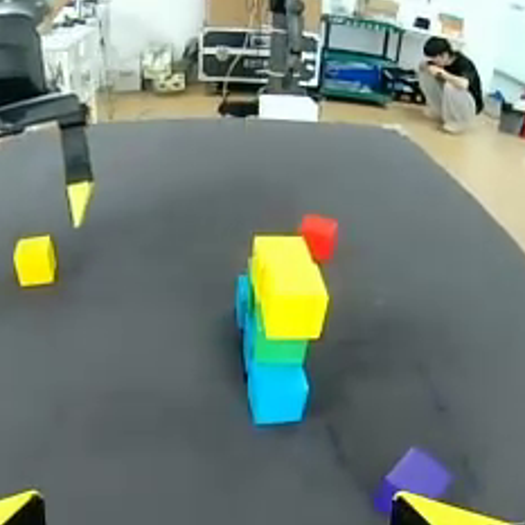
<question>Determine the distance from the yellow cube at 289,282 to the purple cube at 417,474. (Unit: inches) Round it.</question>
<answer>5</answer>
<question>From the camera's point of view, which is nearer: the purple cube at 417,474 or the small matte blue cube at 278,388?</question>
<answer>purple cube</answer>
<question>narrower than 2 inches, the small matte blue cube at 278,388? Return a boolean.</question>
<answer>True</answer>
